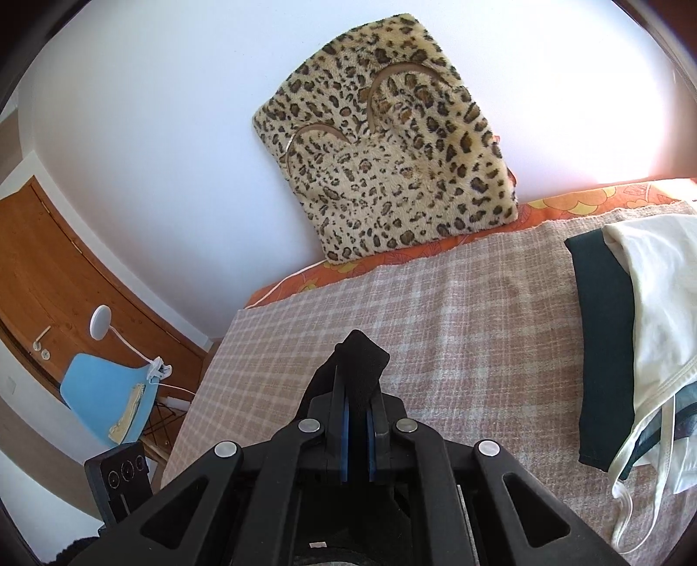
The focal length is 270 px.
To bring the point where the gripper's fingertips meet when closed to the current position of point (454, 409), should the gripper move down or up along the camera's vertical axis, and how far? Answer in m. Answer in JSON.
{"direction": "down", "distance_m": 0.056}

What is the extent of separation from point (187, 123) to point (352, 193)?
0.468 m

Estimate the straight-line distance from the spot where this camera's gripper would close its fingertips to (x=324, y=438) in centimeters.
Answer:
5.5

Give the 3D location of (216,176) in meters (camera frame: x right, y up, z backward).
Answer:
(-0.344, 0.320, -0.569)

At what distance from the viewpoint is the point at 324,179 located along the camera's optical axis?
426mm

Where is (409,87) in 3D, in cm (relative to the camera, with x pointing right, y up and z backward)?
(7.4, 27.9, -26.4)

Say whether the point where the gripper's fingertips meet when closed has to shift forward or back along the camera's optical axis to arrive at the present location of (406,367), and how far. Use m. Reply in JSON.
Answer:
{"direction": "forward", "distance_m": 0.143}

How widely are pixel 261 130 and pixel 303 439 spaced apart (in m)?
0.512

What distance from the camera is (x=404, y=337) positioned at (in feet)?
0.988

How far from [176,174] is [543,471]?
93.1cm

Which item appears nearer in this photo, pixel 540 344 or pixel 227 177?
pixel 540 344

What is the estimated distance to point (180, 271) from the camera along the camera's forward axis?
1.041 meters

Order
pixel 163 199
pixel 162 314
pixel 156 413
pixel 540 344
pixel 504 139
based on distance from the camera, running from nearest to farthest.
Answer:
pixel 540 344 < pixel 504 139 < pixel 163 199 < pixel 156 413 < pixel 162 314

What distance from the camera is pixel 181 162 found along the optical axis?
55.3 centimetres

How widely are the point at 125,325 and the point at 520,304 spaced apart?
5.949 feet

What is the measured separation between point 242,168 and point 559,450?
2.310ft

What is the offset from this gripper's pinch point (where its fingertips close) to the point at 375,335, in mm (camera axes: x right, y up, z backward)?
(27, -3, -200)

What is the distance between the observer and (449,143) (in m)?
0.295

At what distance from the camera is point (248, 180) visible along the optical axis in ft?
1.826

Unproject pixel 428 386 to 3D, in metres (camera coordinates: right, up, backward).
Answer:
(0.071, -0.079, -0.239)

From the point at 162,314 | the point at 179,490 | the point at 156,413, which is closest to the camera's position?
the point at 179,490

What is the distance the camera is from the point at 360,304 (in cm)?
39.0

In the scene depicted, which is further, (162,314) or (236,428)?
(162,314)

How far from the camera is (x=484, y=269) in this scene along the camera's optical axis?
288mm

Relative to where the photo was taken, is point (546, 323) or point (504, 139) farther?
point (504, 139)

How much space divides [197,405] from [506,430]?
23.61 inches

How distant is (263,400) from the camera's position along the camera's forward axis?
0.379 meters
